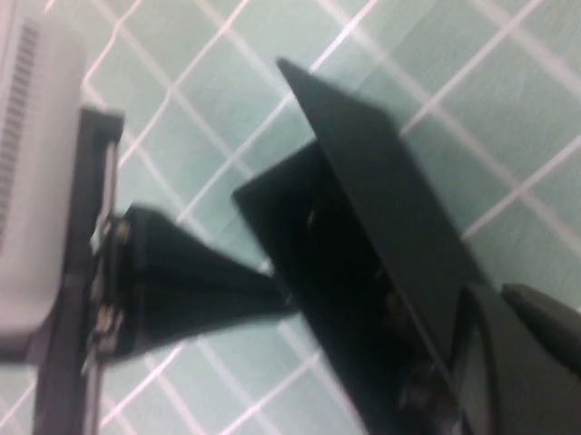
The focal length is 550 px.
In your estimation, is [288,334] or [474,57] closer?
[474,57]

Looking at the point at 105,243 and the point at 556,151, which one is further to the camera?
the point at 556,151

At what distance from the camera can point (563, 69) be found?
0.210 metres

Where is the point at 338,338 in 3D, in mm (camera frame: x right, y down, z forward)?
(20, 44, 222)

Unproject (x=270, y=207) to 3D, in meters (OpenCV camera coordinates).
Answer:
(-0.008, -0.009, 0.231)

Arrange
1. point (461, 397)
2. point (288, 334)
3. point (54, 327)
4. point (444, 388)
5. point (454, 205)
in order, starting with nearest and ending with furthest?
point (461, 397) → point (54, 327) → point (444, 388) → point (454, 205) → point (288, 334)

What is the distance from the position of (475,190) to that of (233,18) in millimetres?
144

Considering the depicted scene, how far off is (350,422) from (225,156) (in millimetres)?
142

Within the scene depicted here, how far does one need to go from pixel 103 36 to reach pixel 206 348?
0.600 feet

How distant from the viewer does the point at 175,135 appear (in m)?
0.292

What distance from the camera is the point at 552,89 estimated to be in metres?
0.212

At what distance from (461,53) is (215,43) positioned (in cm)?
12.1

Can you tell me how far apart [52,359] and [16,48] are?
3.61 inches

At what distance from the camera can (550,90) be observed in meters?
0.212

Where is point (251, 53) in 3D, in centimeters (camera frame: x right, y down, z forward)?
(-1.8, -8.6, 27.0)

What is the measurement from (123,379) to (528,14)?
0.271 metres

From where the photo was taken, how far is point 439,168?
0.761ft

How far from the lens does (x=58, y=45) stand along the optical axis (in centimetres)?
14.4

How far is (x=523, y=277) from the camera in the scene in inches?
8.66

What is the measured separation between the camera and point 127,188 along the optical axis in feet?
1.013

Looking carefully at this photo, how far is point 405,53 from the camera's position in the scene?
0.236 m

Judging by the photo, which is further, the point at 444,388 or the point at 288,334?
the point at 288,334

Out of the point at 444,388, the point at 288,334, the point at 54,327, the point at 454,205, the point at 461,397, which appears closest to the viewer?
the point at 461,397
